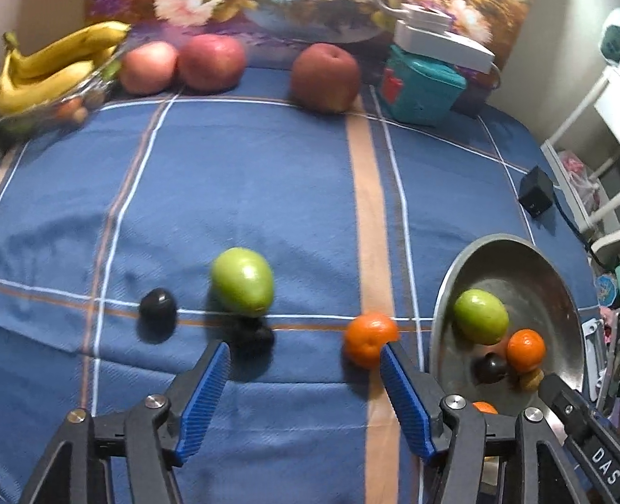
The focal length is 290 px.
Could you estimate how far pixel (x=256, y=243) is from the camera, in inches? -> about 8.1 in
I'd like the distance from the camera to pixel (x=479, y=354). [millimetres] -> about 205 mm
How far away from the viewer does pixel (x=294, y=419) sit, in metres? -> about 0.161 m
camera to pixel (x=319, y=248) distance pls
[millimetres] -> about 212 mm
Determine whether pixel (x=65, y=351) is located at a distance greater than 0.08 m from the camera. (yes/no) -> yes
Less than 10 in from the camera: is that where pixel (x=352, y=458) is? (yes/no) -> yes
